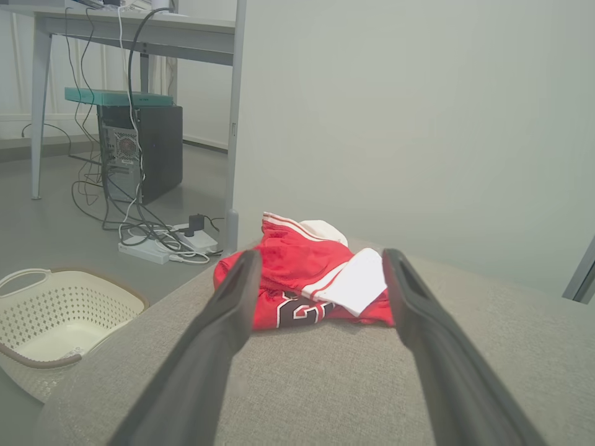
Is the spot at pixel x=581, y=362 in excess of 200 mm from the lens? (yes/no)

yes

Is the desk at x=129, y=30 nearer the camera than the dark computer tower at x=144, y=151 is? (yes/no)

yes

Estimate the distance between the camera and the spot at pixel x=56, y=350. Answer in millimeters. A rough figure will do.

That's 698 mm.

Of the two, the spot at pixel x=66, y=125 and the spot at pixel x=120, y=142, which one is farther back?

The spot at pixel x=66, y=125 is further.

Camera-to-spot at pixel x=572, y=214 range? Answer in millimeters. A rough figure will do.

It's 627 mm away.

